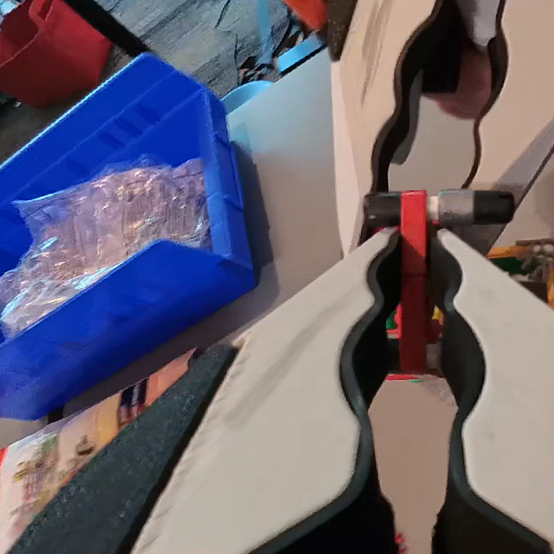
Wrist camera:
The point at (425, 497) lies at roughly 316 millimeters from the camera.
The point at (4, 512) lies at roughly 559 millimeters from the camera.
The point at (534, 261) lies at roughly 176 millimeters from the camera.
